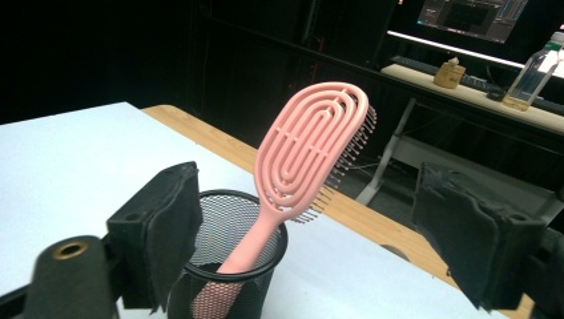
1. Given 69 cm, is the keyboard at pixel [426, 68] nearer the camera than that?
no
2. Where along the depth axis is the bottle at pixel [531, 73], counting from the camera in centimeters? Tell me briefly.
I'd say 95.7 cm.
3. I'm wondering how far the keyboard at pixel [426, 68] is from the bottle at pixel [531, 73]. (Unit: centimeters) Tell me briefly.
Best guess: 38.7 cm.
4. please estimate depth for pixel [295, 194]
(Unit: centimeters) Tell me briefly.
The depth is 21.1 cm.
